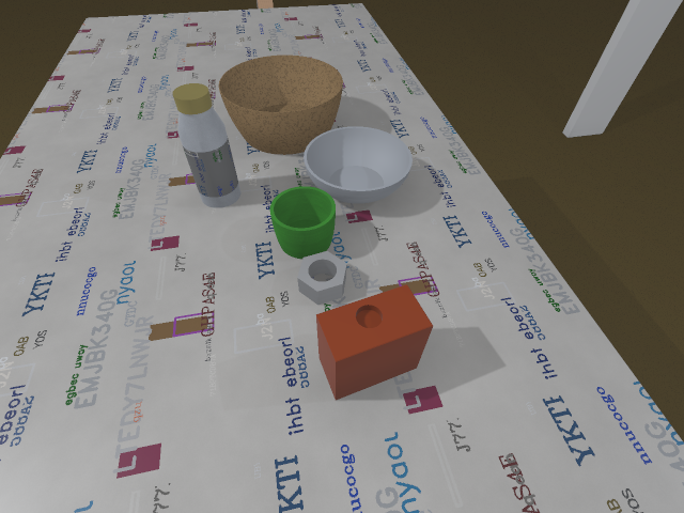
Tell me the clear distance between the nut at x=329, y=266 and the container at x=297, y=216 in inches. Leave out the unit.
0.4

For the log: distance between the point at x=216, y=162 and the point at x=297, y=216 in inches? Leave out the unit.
3.6

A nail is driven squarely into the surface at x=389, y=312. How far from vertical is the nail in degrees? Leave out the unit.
0

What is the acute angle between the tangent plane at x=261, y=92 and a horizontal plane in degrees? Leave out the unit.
72

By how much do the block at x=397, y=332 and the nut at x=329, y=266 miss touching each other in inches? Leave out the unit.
1.8

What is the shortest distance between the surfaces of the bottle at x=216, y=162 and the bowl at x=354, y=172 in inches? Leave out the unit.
2.8

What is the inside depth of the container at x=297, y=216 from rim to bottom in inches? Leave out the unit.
1.5

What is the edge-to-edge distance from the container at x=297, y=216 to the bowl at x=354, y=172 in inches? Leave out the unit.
0.5

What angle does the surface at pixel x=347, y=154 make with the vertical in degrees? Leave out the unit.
45

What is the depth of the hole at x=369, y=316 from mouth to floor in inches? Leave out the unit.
0.2

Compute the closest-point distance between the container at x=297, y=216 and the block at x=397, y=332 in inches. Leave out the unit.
3.7

